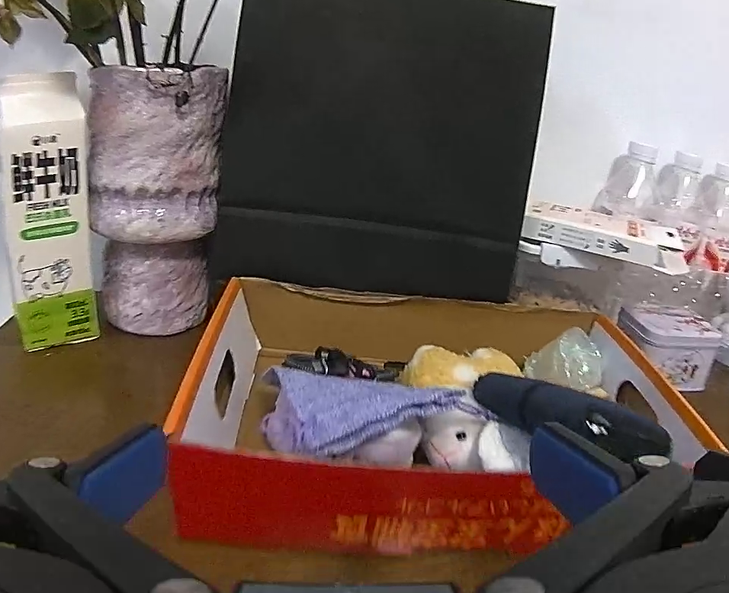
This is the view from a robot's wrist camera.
Could you estimate how far pixel (x=451, y=368) is from the camera, in centimeters? Return JSON.
Answer:
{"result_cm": 39.1}
How far away does pixel (x=661, y=171) sit from the point where this was shot, in centimeters? Return JSON.
Answer:
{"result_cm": 56.1}
Taking depth into account, what's the distance between pixel (x=400, y=504) and pixel (x=444, y=415), in centimeters? Return JSON.
Answer:
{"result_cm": 9.3}
Range to pixel (x=444, y=415), in centimeters? Return JSON.
Answer:
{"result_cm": 35.3}
